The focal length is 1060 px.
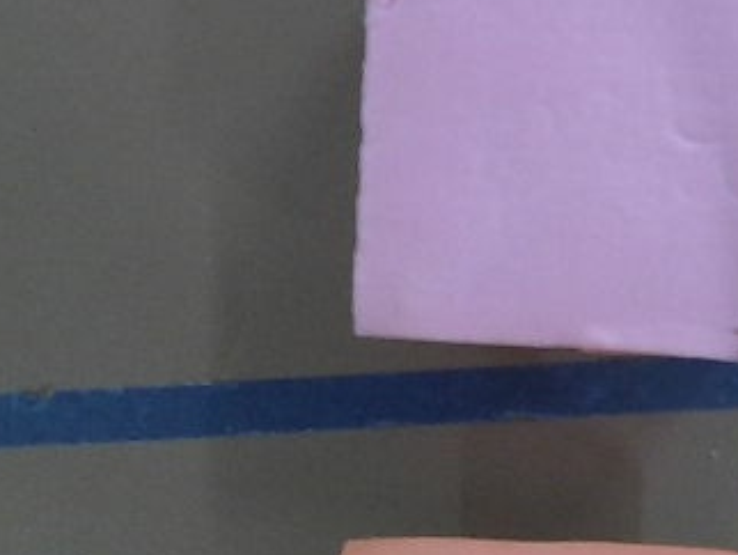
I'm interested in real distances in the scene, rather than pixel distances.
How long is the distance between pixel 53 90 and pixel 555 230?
0.10 metres

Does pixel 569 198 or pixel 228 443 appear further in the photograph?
pixel 228 443

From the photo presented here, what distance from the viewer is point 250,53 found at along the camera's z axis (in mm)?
186

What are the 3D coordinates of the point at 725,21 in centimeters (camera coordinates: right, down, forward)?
(4.2, -3.0, 12.0)

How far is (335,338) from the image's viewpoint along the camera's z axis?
0.19 metres

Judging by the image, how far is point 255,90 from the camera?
18.7 cm

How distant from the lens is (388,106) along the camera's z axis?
126mm

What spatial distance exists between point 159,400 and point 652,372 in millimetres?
87

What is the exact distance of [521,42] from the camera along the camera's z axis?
0.404ft

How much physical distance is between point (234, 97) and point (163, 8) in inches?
0.78

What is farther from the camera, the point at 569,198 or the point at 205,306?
the point at 205,306

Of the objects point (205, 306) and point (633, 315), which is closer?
point (633, 315)

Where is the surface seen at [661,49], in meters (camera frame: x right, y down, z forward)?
(0.034, -0.027, 0.121)

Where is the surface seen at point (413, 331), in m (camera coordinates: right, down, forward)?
(0.005, 0.006, 0.128)

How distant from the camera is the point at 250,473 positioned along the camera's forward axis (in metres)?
0.19

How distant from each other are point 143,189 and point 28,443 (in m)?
0.05

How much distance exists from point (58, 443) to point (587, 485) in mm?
94

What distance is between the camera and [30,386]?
0.20 metres

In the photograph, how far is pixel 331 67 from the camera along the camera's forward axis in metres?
0.18

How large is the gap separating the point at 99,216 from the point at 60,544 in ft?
0.19

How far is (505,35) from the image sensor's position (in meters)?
0.12
